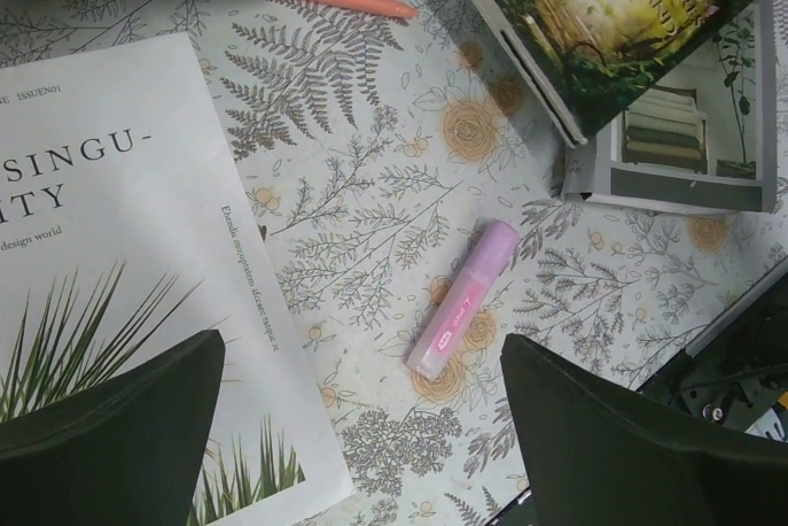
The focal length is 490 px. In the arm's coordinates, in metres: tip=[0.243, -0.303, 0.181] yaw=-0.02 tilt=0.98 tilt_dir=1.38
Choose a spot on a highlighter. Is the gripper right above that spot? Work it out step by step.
Highlighter: at (462, 299)
Spot straight below the gripper: (299, 333)
Offset right in the image: about 0.106 m
Offset up in the image: about 0.023 m
Image right, in the arm's axes = (cos(yaw), sin(yaw)) = (cos(-0.02), sin(-0.02)) = (1.000, -0.020)
Image up, in the arm's axes = (-sin(yaw), cos(yaw)) = (0.020, 1.000)
Move = offset right * image right + offset up * image up = 0.106 * (1.000, -0.020) + 0.023 * (0.020, 1.000) = (0.106, 0.021) m
Goal = tip + move = (0.243, -0.303) + (0.106, 0.021) = (0.349, -0.282) m
Distance to move = sqrt(0.106^2 + 0.021^2) = 0.108 m
Lined up (within 0.02 m)? 0.108 >= 0.02, so no
